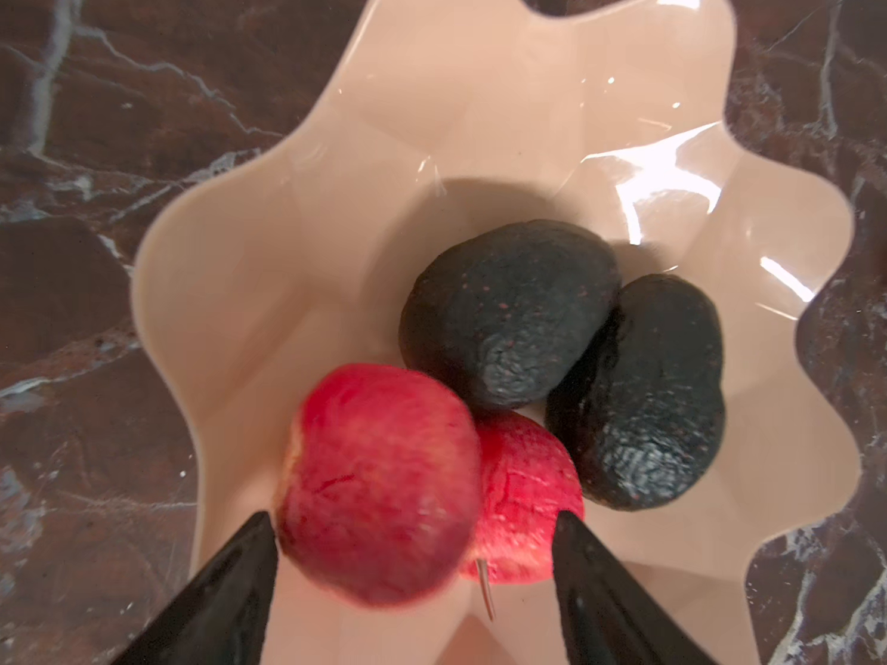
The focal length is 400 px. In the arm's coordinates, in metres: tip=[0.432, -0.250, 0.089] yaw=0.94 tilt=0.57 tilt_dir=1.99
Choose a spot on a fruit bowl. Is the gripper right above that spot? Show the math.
Fruit bowl: at (489, 114)
Spot straight below the gripper: (410, 537)
Offset right in the picture ≈ 0.042 m
Offset up in the picture ≈ 0.115 m
Picture right, in the arm's axes = (cos(yaw), sin(yaw)) = (cos(0.94), sin(0.94)) = (0.590, 0.808)
Picture up, in the arm's axes = (-sin(yaw), cos(yaw)) = (-0.808, 0.590)
Move = offset right * picture right + offset up * picture up = 0.042 * (0.590, 0.808) + 0.115 * (-0.808, 0.590) = (-0.068, 0.102) m
Target = tip + move = (0.432, -0.250) + (-0.068, 0.102) = (0.364, -0.148) m
Length of the move = sqrt((-0.068)^2 + 0.102^2) = 0.123 m
Lined up (within 0.02 m)? 0.123 >= 0.02, so no
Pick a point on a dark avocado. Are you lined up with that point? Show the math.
Dark avocado: at (509, 303)
Spot straight below the gripper: (410, 537)
Offset right in the picture ≈ 0.038 m
Offset up in the picture ≈ 0.051 m
Picture right, in the arm's axes = (cos(yaw), sin(yaw)) = (cos(0.94), sin(0.94)) = (0.590, 0.808)
Picture up, in the arm's axes = (-sin(yaw), cos(yaw)) = (-0.808, 0.590)
Move = offset right * picture right + offset up * picture up = 0.038 * (0.590, 0.808) + 0.051 * (-0.808, 0.590) = (-0.019, 0.061) m
Target = tip + move = (0.432, -0.250) + (-0.019, 0.061) = (0.413, -0.189) m
Length of the move = sqrt((-0.019)^2 + 0.061^2) = 0.064 m
Lined up (within 0.02 m)? 0.064 >= 0.02, so no
